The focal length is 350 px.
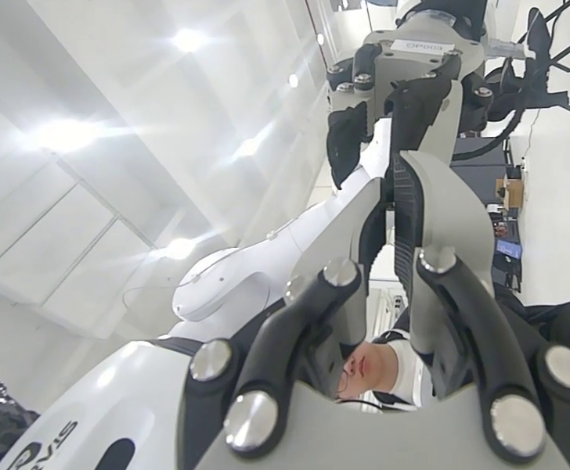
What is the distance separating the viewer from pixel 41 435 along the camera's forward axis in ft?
1.41

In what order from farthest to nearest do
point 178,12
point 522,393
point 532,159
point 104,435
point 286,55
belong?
1. point 286,55
2. point 178,12
3. point 532,159
4. point 104,435
5. point 522,393

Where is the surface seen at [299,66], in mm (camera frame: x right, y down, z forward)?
(219, -2693, 5383)

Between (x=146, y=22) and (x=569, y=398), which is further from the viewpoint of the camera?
(x=146, y=22)

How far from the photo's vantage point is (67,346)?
392.4cm

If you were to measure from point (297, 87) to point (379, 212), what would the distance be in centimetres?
580.5

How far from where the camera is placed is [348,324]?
87 mm

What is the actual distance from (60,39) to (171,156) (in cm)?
127.5

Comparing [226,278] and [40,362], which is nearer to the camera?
[226,278]

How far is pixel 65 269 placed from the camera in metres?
3.75

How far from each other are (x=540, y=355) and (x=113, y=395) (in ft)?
1.47

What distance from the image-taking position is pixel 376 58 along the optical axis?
0.579 ft

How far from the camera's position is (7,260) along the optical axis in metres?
3.47

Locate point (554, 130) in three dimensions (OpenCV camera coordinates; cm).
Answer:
(224.8, -85.7, 235.5)

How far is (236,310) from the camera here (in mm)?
577

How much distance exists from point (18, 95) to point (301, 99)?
3304 mm

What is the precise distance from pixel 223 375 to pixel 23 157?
12.847 feet

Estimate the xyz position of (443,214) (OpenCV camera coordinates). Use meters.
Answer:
(0.044, -0.005, 0.090)

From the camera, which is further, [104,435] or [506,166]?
[506,166]

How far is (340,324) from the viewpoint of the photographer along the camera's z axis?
3.36 inches

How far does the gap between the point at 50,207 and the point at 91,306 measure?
3.169ft

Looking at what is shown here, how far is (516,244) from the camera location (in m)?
3.46

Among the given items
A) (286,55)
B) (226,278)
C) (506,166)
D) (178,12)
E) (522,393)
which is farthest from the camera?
(286,55)
